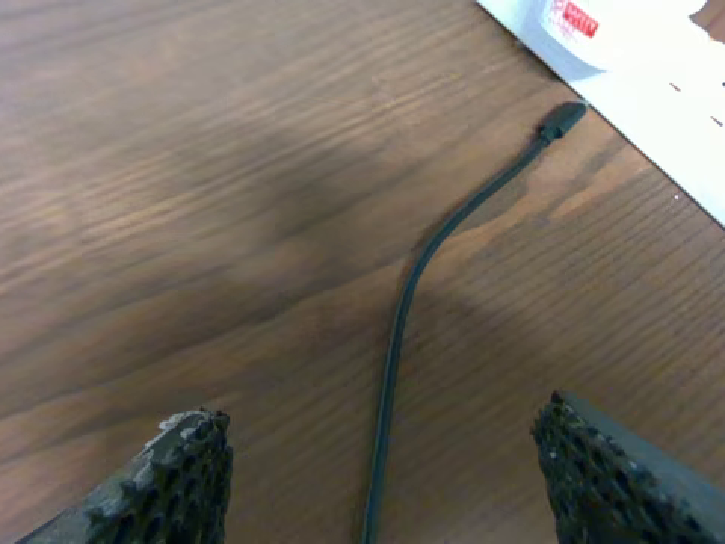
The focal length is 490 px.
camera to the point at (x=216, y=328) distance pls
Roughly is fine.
18 cm
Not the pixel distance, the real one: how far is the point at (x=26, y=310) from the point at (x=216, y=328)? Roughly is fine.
7 cm
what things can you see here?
a thin dark cable, a wooden surface, a white item with a red label, a white sheet or board, and two gripper fingers
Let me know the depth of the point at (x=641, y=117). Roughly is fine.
22 cm
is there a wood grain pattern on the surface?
yes, it is clearly visible
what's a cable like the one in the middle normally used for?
carrying power or data
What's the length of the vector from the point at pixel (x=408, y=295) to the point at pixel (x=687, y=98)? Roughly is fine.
16 cm
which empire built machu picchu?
the inca empire
